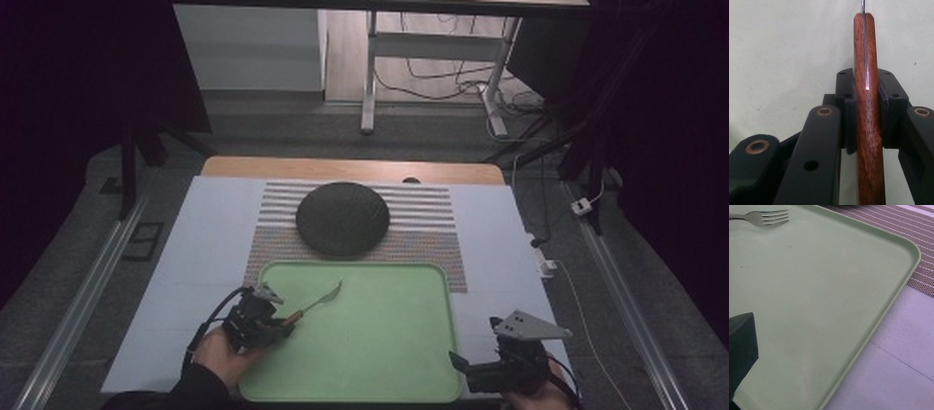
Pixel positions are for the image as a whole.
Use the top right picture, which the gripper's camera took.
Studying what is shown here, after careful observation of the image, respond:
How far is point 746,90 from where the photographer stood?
11.3cm

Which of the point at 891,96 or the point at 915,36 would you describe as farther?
the point at 915,36

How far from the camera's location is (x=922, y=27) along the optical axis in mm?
127

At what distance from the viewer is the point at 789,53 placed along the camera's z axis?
118mm

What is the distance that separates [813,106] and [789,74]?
2.4cm

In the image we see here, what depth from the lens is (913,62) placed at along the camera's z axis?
0.122m

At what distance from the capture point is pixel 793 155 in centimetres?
5.6

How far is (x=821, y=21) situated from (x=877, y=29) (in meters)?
0.038

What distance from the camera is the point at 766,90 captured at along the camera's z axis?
114 millimetres

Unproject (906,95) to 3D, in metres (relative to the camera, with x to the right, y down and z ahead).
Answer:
(0.032, -0.003, 0.076)

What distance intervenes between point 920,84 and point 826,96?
0.070 metres

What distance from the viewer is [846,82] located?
9.0 centimetres

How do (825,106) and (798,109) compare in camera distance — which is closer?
(825,106)

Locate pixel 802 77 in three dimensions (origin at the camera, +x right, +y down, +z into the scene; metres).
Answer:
(-0.017, -0.015, 0.116)

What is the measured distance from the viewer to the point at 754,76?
11.5 cm

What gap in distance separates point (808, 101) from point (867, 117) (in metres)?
0.046

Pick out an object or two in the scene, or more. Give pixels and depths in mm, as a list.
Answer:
- fork handle (867, 106): 80 mm
